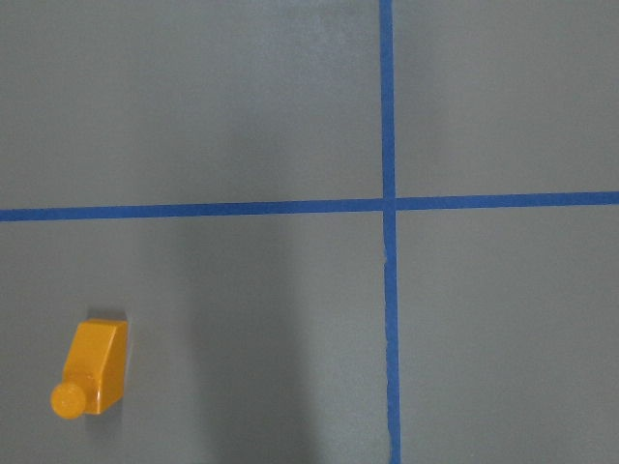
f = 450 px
* **camera depth of the spot at pixel (x=536, y=110):** 35 centimetres.
* **distance from camera to the spot at pixel (x=247, y=400):** 36 centimetres.
* **the spot at pixel (x=587, y=286) depth from viewpoint:** 35 centimetres.
* **the spot at pixel (x=237, y=294) z distance from camera:** 36 centimetres.
* **depth at the spot at pixel (x=282, y=280):** 36 centimetres.
* **true distance the spot at pixel (x=237, y=294) to the spot at pixel (x=587, y=286):** 28 centimetres.
